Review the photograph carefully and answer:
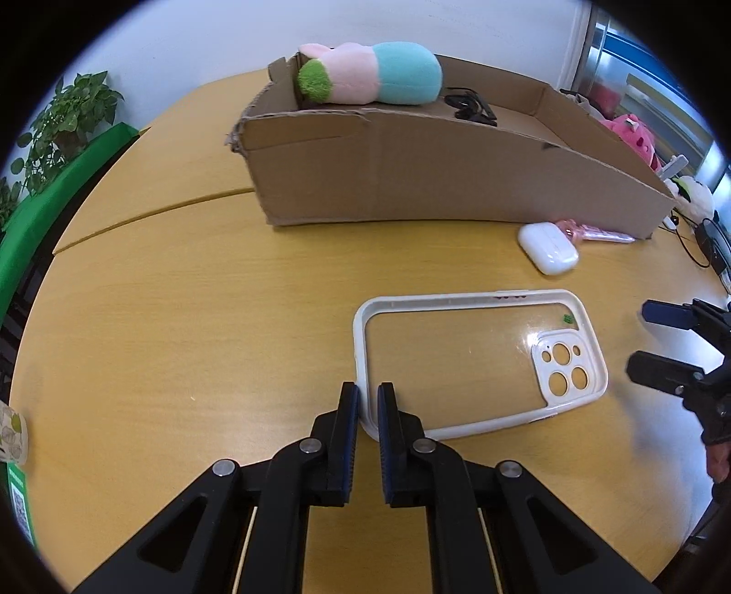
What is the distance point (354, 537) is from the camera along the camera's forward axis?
3.93 inches

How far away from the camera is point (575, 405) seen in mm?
126

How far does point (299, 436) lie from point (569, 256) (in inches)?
8.35

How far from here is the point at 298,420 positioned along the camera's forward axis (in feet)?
0.42

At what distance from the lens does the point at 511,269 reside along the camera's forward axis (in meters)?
0.17

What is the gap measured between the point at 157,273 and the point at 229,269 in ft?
0.22

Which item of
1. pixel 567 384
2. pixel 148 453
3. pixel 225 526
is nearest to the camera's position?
pixel 225 526

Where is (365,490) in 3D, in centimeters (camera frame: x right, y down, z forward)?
(-0.1, 7.8, 11.1)

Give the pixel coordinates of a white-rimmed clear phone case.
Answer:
[475, 361]

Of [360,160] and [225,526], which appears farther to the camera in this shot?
[360,160]

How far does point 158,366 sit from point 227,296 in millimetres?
63

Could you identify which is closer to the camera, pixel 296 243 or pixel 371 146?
pixel 371 146

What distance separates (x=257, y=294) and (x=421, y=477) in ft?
0.45

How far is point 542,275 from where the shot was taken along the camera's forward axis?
6.84 inches

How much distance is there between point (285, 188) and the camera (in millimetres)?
142

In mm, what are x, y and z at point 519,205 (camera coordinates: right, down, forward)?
(107, -79, 167)

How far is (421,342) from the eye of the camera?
145 mm

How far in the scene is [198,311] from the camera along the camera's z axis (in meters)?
0.15
